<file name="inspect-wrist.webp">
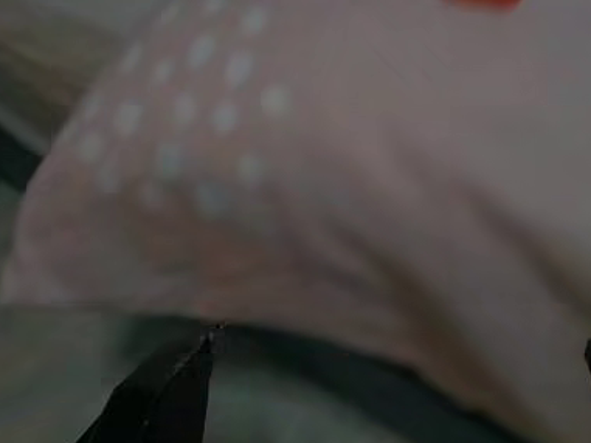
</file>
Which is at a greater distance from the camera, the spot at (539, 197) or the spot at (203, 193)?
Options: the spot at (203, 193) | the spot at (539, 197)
the spot at (203, 193)
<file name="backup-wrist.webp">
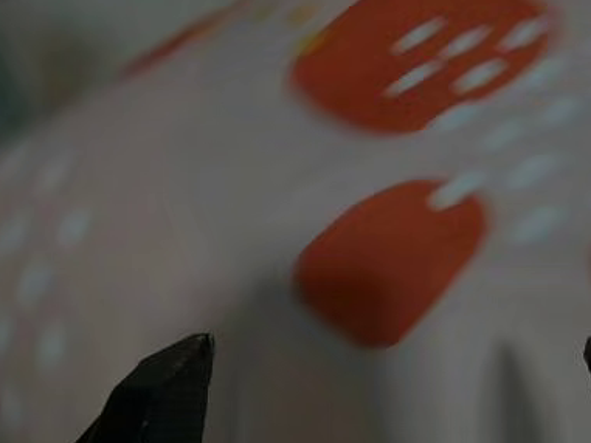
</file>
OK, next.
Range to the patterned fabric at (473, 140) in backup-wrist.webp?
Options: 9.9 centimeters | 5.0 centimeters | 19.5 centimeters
19.5 centimeters
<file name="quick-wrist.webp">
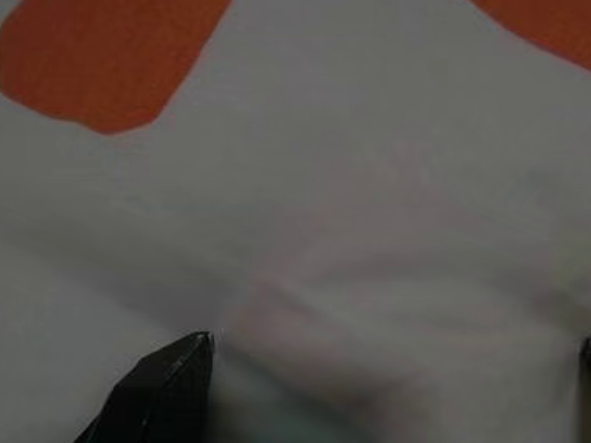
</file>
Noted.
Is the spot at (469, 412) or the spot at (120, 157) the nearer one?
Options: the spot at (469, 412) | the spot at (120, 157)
the spot at (469, 412)
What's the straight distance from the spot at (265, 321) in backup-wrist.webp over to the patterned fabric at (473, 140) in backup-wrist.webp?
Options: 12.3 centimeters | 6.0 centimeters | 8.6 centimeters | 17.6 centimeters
8.6 centimeters
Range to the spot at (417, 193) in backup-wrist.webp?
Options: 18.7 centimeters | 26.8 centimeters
18.7 centimeters
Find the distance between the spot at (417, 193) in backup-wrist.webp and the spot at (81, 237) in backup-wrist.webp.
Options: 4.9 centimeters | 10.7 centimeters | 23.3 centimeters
10.7 centimeters
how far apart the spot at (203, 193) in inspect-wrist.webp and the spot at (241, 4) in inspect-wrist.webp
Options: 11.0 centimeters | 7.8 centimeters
7.8 centimeters
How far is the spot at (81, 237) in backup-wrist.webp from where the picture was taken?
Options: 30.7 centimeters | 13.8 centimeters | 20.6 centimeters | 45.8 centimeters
20.6 centimeters
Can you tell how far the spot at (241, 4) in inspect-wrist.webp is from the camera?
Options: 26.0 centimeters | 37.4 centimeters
26.0 centimeters
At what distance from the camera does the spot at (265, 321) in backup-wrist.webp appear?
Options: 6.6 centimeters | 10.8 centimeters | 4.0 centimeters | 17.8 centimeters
17.8 centimeters
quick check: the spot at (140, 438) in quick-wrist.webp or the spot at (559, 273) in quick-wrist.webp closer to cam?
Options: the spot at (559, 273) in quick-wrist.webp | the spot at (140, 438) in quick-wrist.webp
the spot at (140, 438) in quick-wrist.webp
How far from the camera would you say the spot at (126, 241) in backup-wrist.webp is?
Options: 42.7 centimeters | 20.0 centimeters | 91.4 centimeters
20.0 centimeters
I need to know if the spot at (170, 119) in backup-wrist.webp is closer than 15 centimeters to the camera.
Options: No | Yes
No
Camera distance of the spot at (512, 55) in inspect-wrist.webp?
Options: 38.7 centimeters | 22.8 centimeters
22.8 centimeters
